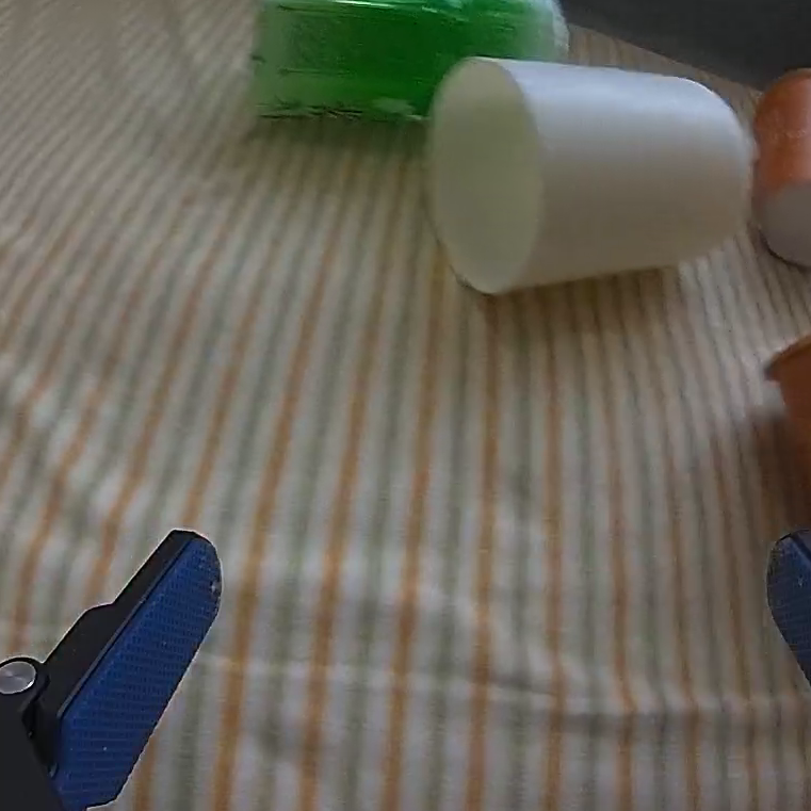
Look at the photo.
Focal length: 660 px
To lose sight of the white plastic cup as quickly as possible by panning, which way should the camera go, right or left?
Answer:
left
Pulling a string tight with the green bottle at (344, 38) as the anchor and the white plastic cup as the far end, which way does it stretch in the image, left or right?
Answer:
right
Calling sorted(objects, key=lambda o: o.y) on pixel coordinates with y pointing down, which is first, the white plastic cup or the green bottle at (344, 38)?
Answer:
the green bottle
